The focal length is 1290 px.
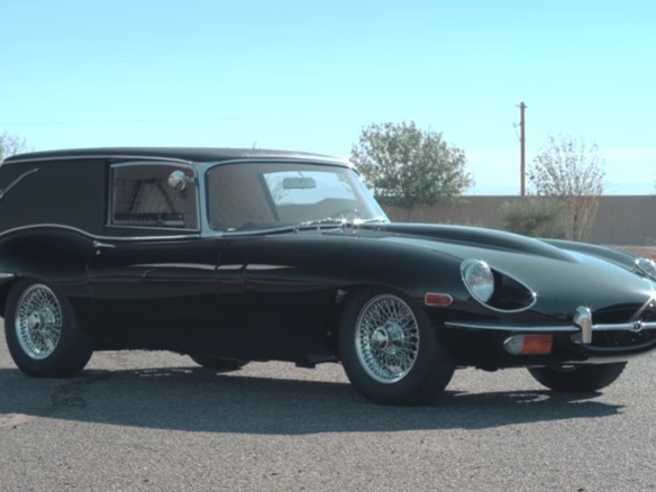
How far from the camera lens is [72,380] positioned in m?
9.27

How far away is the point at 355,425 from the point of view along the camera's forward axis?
277 inches

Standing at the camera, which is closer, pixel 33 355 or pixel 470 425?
pixel 470 425

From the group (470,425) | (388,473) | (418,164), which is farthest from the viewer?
(418,164)

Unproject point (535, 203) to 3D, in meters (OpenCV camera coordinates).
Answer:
(5.65, -1.15, 35.32)

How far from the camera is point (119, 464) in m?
6.07

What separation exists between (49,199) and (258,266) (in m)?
2.30

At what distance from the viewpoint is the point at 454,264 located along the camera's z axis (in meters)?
7.52

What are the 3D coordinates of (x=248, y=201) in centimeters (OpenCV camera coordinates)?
(-55, -31, 891)

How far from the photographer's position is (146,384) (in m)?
9.06

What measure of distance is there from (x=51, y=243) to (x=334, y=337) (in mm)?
2602

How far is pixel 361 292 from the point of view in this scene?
25.5ft

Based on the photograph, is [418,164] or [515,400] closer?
[515,400]

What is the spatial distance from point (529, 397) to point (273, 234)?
199 centimetres

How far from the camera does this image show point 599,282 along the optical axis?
7766 millimetres

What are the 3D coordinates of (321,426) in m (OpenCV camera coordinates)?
(-0.03, 0.99, 7.03)

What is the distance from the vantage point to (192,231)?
8.76m

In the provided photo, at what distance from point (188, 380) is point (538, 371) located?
2.53 meters

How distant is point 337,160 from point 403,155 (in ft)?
166

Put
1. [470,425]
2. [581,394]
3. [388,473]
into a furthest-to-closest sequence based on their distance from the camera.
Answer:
[581,394] → [470,425] → [388,473]

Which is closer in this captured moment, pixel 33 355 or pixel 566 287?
pixel 566 287

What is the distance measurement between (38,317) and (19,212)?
95 cm

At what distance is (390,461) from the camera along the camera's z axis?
20.0ft
